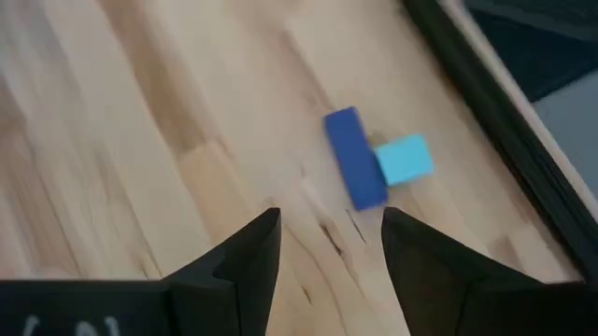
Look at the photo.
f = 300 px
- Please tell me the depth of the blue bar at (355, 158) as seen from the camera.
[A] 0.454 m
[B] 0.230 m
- [B] 0.230 m
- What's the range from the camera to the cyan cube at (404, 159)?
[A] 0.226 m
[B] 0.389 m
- [A] 0.226 m
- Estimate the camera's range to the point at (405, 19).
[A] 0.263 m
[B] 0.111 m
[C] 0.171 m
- [A] 0.263 m
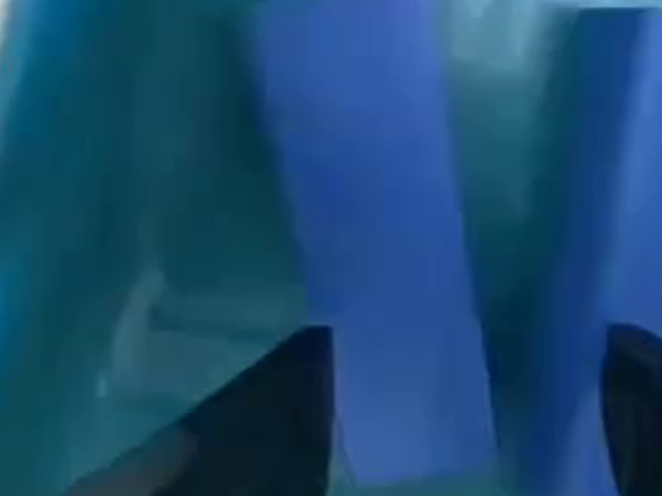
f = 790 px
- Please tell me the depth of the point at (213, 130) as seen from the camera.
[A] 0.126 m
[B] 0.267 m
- [A] 0.126 m
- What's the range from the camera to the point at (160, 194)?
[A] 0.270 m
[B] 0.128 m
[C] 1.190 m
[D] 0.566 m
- [B] 0.128 m
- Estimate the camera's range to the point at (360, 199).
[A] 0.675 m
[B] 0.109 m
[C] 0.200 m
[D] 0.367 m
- [B] 0.109 m
